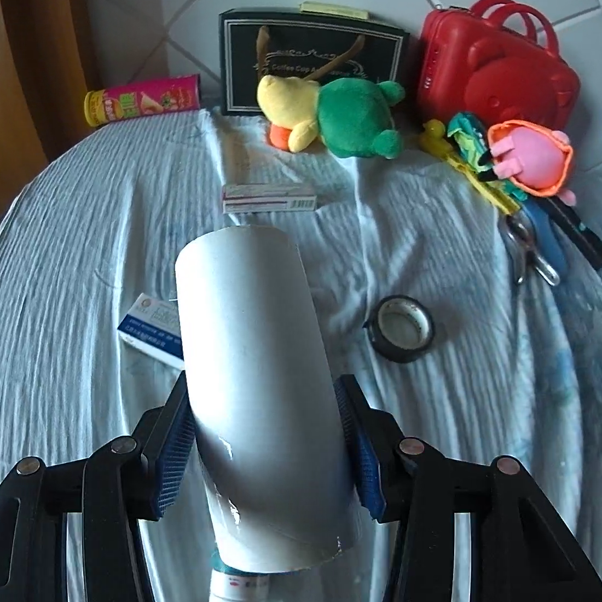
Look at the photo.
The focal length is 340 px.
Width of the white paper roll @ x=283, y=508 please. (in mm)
~42 millimetres
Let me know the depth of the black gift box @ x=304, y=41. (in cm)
~37.5 centimetres
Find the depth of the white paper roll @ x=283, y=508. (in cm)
~7.5 centimetres
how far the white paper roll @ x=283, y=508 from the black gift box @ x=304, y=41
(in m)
~0.508 metres
